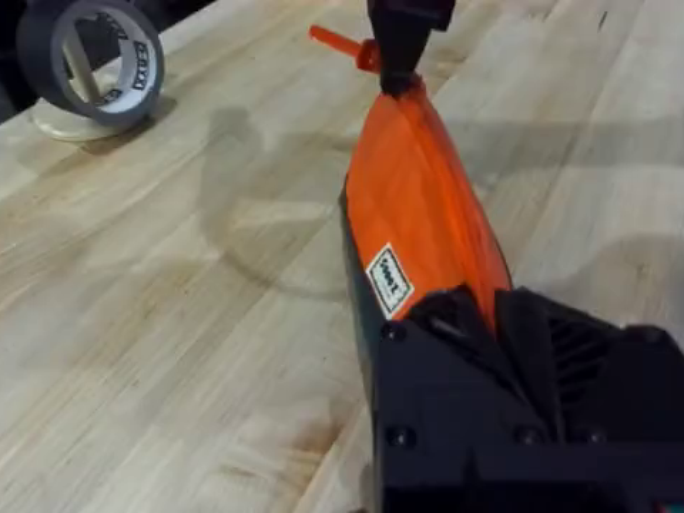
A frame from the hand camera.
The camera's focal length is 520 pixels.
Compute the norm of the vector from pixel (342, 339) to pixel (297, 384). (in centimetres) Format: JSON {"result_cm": 3.9}
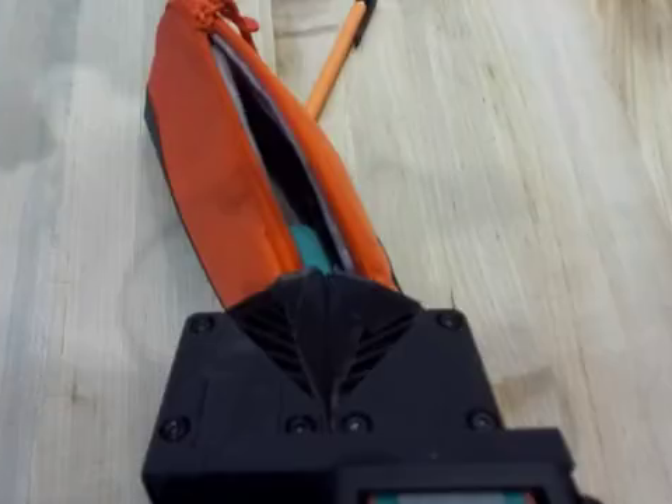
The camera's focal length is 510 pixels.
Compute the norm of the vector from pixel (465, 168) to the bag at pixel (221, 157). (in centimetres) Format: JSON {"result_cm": 16.3}
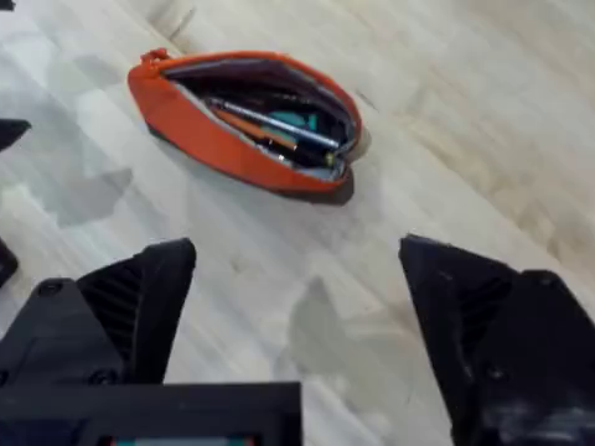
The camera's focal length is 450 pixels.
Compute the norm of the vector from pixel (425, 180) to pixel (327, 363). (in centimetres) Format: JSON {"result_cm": 19.7}
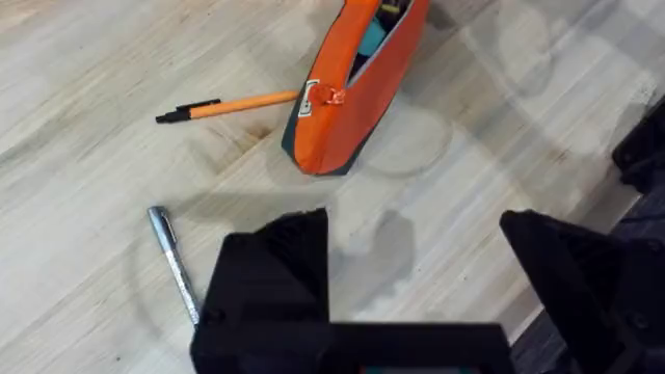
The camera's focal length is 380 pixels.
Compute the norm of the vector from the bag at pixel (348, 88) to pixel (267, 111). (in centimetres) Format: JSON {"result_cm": 11.5}
